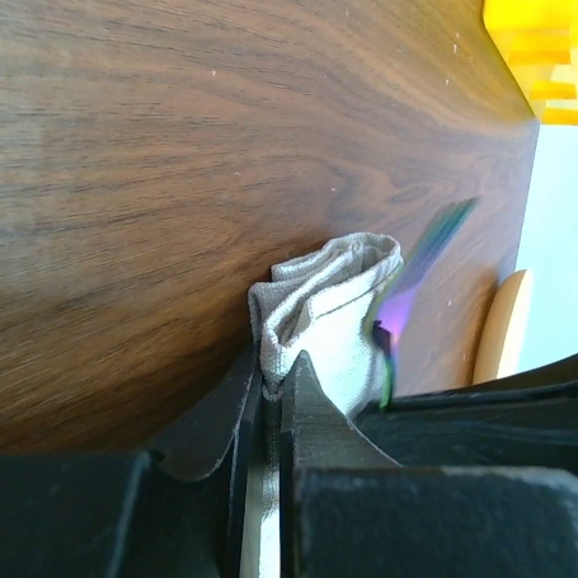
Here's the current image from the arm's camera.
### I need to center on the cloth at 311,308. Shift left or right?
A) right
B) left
A

